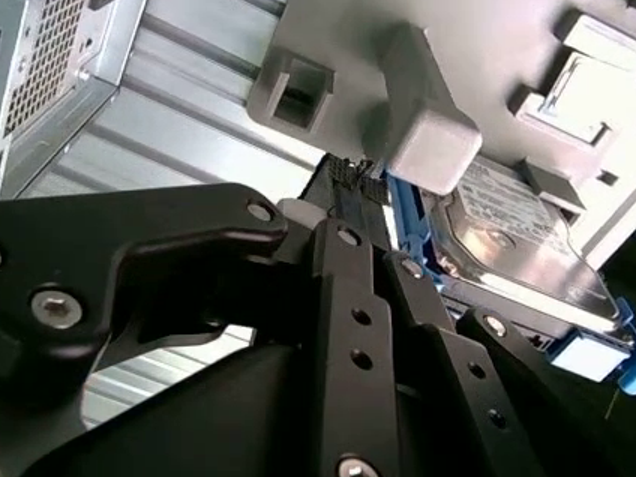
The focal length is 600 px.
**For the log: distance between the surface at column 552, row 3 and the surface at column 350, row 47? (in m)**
0.112 m

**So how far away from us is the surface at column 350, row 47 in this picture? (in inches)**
13.3 in

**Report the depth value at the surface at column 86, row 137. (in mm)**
379 mm

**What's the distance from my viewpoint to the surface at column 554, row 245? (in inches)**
11.6 in

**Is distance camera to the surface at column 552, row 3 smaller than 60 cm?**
Yes

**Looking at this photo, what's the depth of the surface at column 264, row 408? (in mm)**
78 mm

